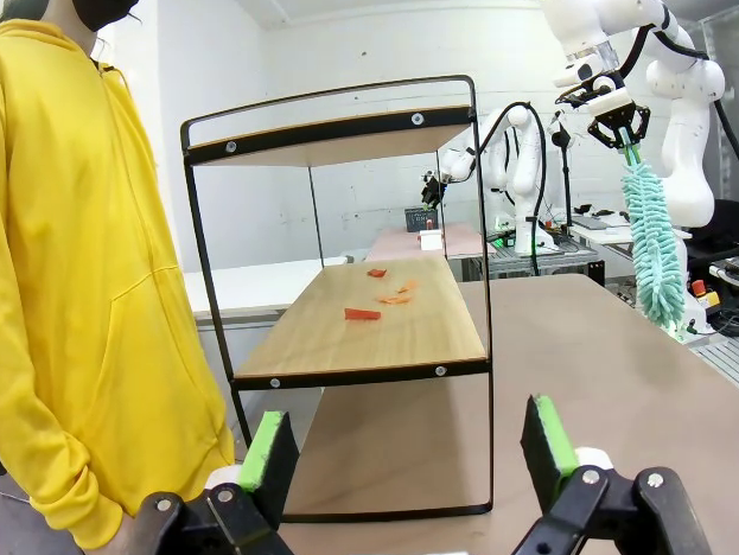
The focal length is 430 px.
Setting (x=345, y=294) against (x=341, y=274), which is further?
(x=341, y=274)

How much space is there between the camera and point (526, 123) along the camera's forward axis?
5.944ft

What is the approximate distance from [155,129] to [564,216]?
92.67 inches

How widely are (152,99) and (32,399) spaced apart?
1.812m

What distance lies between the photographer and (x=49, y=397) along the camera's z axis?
0.335 m

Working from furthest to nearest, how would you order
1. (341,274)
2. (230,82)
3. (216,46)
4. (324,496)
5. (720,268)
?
(230,82), (216,46), (720,268), (341,274), (324,496)

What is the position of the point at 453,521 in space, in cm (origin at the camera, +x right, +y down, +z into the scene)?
(7.6, 22.0, 34.0)

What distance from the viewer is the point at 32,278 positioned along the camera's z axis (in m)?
0.315

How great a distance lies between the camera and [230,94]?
257.6 cm

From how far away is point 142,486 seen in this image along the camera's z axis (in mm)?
405

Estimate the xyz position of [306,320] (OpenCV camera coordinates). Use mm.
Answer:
(-65, 44, 437)

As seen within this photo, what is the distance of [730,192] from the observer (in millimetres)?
2712

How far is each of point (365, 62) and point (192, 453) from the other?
355.0cm

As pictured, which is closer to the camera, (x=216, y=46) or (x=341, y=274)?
(x=341, y=274)

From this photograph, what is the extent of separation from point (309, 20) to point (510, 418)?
3.796 meters

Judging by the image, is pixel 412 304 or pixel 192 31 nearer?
pixel 412 304

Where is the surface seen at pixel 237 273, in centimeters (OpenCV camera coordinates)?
(-50.3, -1.7, 159.0)

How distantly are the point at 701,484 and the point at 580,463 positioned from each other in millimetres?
373

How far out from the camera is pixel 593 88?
0.582m

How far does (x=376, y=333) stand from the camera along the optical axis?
0.379 metres

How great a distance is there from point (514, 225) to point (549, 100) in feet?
5.630

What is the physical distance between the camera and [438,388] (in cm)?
59.1

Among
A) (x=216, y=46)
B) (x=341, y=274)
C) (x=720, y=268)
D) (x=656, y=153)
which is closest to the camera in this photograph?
(x=341, y=274)
